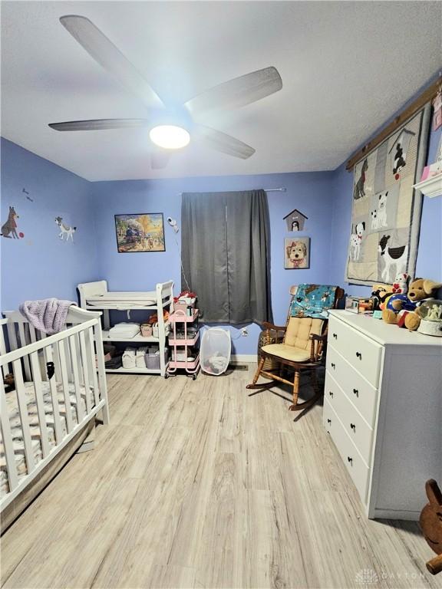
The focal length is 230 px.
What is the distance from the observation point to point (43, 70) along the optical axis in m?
1.19

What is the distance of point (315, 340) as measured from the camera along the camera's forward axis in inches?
81.5

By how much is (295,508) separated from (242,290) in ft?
6.55

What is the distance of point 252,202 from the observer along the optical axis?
2.69m

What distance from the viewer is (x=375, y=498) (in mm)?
1151

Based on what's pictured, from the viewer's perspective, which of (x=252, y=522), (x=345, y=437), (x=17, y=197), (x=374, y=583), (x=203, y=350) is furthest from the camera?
(x=203, y=350)

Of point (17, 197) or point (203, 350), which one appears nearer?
point (17, 197)

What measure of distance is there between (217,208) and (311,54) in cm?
168

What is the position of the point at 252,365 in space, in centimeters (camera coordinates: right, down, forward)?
(40, 90, 291)

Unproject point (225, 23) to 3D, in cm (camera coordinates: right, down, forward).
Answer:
(2, -114, 97)

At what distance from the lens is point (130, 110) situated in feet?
4.97

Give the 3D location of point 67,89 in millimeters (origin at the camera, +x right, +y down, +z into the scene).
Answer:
(-889, -1186, 1325)

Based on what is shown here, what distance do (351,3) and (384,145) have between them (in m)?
1.04

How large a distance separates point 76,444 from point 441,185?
8.77 ft

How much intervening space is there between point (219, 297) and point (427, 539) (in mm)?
2330

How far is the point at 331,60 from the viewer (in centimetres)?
115

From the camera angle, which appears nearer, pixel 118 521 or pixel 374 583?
pixel 374 583

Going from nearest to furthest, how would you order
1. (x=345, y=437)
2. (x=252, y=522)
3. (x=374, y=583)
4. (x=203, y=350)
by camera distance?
(x=374, y=583), (x=252, y=522), (x=345, y=437), (x=203, y=350)

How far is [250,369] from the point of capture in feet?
9.23

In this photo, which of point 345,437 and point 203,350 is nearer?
point 345,437

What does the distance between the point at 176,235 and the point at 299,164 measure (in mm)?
1579

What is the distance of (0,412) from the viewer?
105 cm

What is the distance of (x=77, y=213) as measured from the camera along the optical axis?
8.64 ft
